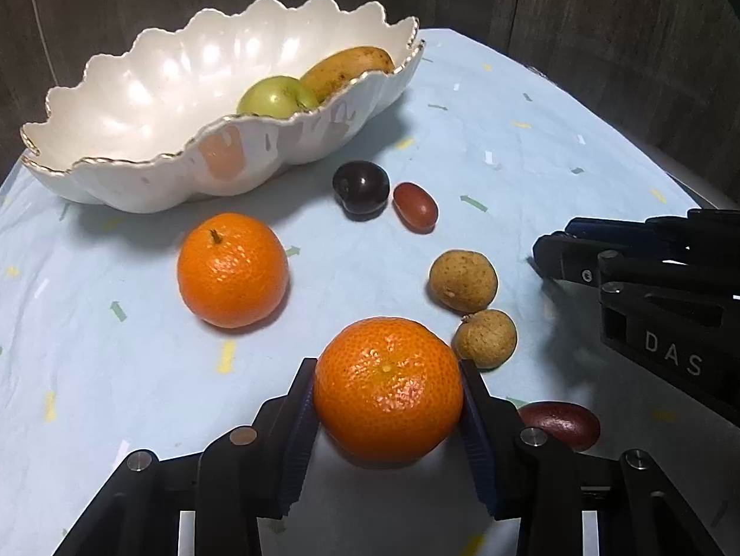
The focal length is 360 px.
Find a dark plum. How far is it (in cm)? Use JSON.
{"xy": [360, 184], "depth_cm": 16.8}
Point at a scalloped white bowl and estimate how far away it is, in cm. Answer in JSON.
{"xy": [150, 133], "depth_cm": 22.0}
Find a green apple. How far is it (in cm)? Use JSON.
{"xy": [274, 95], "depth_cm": 16.5}
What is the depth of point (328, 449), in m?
0.11
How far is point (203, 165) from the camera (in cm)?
12.6
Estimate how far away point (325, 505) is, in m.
0.10
